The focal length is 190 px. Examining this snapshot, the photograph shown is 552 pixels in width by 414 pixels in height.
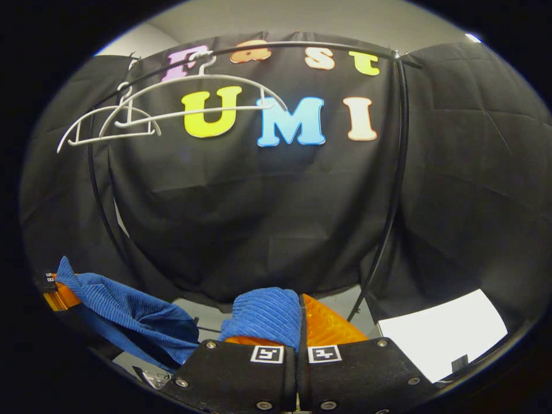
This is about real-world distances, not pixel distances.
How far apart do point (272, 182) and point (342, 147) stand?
403 mm

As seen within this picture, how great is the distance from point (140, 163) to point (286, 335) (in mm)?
1061

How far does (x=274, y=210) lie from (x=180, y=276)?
765 millimetres

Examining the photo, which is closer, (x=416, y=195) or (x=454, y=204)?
(x=454, y=204)

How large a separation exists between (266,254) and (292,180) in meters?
0.450

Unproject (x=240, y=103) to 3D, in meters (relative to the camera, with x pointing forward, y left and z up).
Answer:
(0.773, 0.189, 0.567)

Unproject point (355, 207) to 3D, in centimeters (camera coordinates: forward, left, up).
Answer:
(92.5, -41.6, 0.0)

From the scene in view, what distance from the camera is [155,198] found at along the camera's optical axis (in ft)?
2.715

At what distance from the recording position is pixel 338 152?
33.73 inches

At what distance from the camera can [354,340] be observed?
0.239 feet

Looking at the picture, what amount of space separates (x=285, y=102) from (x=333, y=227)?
767 millimetres

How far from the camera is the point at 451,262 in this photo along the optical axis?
501mm

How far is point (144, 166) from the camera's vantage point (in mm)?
781

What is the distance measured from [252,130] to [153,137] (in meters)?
0.524

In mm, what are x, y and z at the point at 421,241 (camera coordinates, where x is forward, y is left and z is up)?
(698, -703, -192)

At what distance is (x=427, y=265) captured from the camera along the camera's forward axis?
2.136 feet

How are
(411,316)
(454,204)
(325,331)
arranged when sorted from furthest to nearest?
(454,204) > (411,316) > (325,331)

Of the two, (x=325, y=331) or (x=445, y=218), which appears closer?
(x=325, y=331)

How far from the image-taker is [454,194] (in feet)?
1.602

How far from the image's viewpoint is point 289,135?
83.2 centimetres

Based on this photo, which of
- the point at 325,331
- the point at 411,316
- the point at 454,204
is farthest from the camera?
the point at 454,204

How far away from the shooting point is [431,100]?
51.5 cm

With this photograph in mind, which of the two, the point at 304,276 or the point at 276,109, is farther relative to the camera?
the point at 304,276
